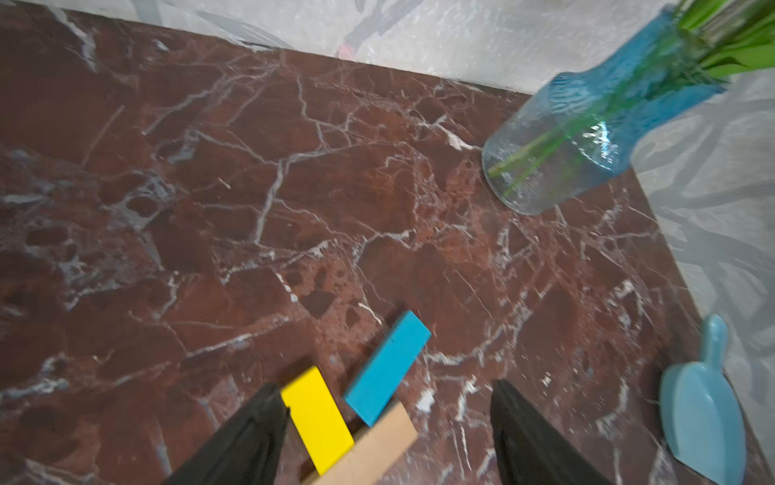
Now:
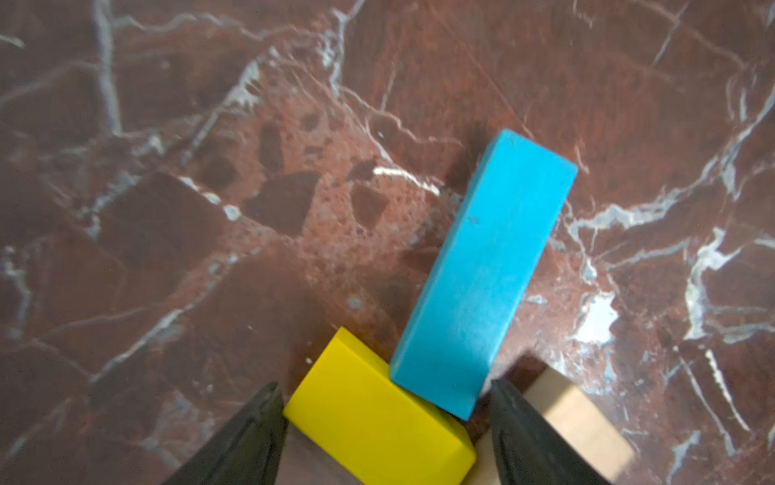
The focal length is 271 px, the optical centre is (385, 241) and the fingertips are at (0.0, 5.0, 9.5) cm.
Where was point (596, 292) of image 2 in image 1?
[428, 387]
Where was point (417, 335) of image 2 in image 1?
[359, 380]
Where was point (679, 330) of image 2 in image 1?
[454, 414]
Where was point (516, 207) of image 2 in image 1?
[407, 340]
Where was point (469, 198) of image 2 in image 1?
[392, 331]
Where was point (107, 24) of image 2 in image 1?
[271, 198]
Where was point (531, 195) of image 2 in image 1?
[413, 337]
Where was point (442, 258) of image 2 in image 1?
[377, 353]
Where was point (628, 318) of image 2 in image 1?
[437, 403]
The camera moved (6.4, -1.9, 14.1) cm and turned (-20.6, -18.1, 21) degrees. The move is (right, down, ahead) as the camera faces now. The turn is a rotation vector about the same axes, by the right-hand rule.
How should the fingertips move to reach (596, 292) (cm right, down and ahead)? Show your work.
Same point in image 1: (428, 387)
Lens distortion: small
Without the rotation = (428, 387) rotated by (20.6, 18.1, -21) degrees = (547, 249)
Disparity in x = 547 − 596 = -49 px
Pixels from centre = 547 − 385 = 162 px
Depth = (focal length × move right − pixels from centre × move ahead) ÷ disparity = (271 × 6.4 − 162 × 14.1) ÷ (-49) = (1734.4 − 2284.2) ÷ (-49) = -549.8 ÷ (-49) = 11.2 cm
Right of the camera = (x − centre x) × depth ÷ focal length = (596 − 385) × 11.2 ÷ 271 = 8.7 cm
Down from the camera = (y − centre y) × depth ÷ focal length = (292 − 241) × 11.2 ÷ 271 = 2.1 cm
Offset = (right, down, depth) − fingertips = (8.7, 2.1, 11.2) − (0.0, 5.0, 9.5) = (8.7, -2.9, 1.7) cm
Would closing now pinch that exact spot? no
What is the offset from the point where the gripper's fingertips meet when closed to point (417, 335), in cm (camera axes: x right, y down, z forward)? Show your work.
Same point in image 1: (359, 380)
Lens distortion: small, but non-square pixels can throw off triangulation
Depth by eye ≈ 9.2 cm
Right of the camera ≈ 1.1 cm
Down from the camera ≈ 3.0 cm
Offset = (right, down, depth) − fingertips = (1.1, 3.0, 9.2) − (0.0, 5.0, 9.5) = (1.1, -2.0, -0.3) cm
Would closing now pinch that exact spot? no
